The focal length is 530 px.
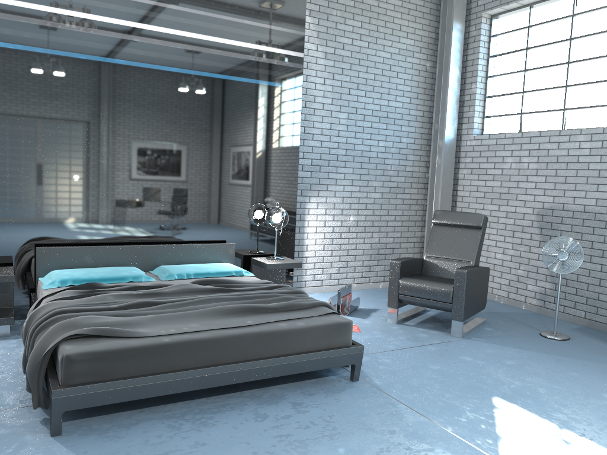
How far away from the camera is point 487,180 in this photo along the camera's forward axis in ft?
21.1

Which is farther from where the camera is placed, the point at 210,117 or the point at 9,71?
the point at 210,117

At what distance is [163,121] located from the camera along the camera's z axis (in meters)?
5.07

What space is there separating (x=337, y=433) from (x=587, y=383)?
2.06 m

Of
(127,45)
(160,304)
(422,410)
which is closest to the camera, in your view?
(422,410)

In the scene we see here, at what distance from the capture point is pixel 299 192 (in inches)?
238

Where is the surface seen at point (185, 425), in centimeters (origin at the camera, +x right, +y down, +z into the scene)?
(-64, 108, 285)

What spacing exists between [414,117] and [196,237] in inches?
129

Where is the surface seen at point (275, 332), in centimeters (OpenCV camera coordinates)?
(-17, 66, 328)

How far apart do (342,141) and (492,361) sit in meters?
3.14

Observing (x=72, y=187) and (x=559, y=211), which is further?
(x=559, y=211)

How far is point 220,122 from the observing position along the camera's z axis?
535cm

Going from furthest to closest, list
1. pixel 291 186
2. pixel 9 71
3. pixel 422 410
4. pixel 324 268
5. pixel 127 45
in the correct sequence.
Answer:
pixel 324 268, pixel 291 186, pixel 127 45, pixel 9 71, pixel 422 410

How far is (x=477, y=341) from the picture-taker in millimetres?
4657

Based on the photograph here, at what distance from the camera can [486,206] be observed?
6450 mm

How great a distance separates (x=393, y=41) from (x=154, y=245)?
383cm

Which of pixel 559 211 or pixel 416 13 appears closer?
pixel 559 211

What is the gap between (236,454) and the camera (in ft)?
8.46

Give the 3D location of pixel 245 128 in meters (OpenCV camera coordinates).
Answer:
(-0.60, -1.03, 5.49)

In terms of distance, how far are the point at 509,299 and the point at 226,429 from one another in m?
4.37

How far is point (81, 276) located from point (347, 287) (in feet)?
8.50

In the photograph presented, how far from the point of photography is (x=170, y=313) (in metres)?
3.34

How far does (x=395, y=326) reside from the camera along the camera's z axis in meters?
5.03
